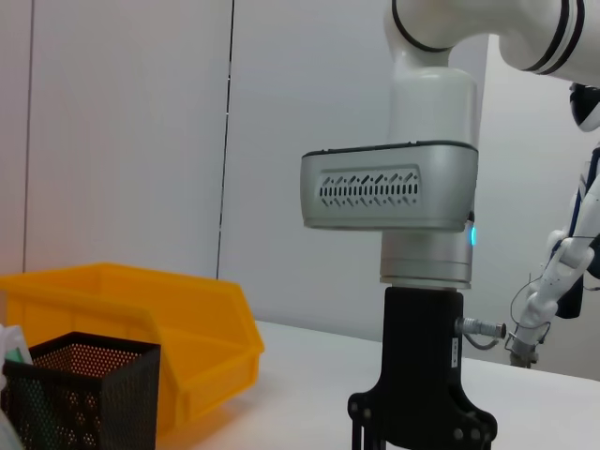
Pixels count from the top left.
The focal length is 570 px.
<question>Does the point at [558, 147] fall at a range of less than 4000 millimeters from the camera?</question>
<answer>Yes</answer>
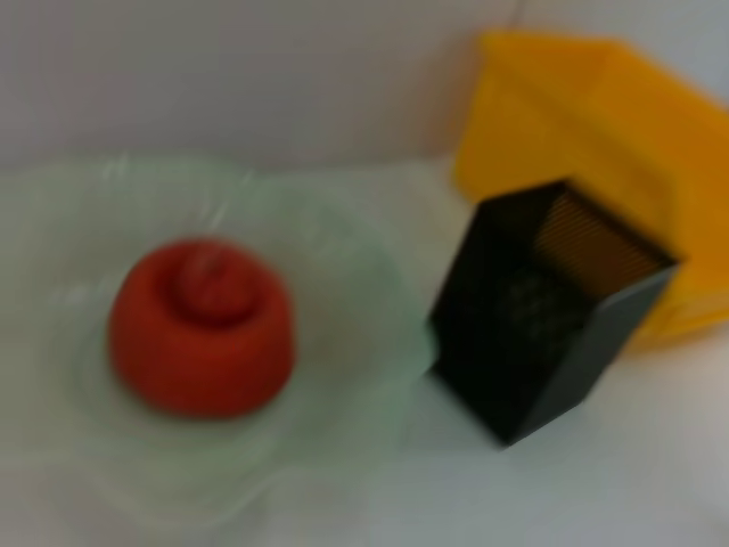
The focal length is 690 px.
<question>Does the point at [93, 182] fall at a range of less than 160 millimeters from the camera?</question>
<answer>No</answer>
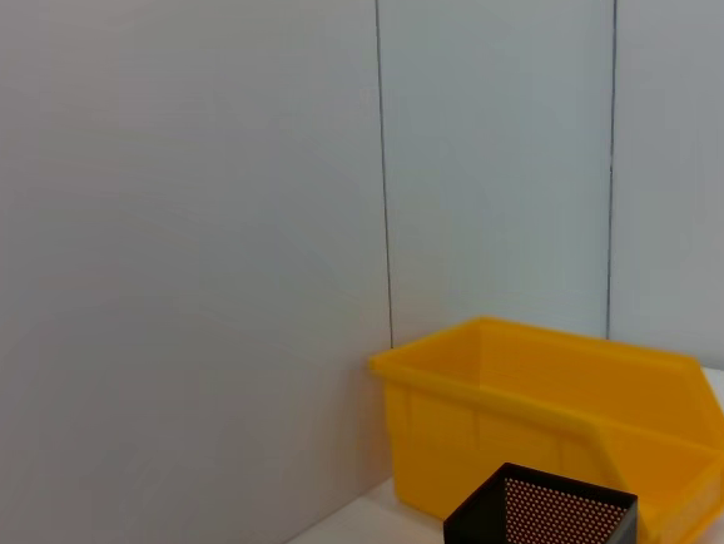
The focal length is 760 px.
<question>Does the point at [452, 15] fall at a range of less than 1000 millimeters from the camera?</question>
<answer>Yes</answer>
